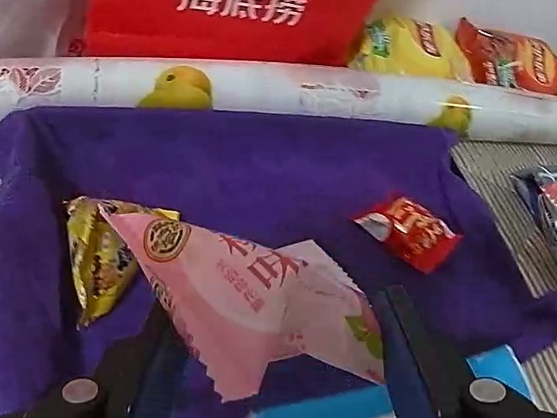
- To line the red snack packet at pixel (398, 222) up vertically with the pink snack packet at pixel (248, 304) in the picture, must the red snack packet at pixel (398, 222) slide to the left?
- yes
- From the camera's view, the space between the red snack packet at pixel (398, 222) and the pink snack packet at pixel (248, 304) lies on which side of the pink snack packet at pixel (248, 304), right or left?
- right
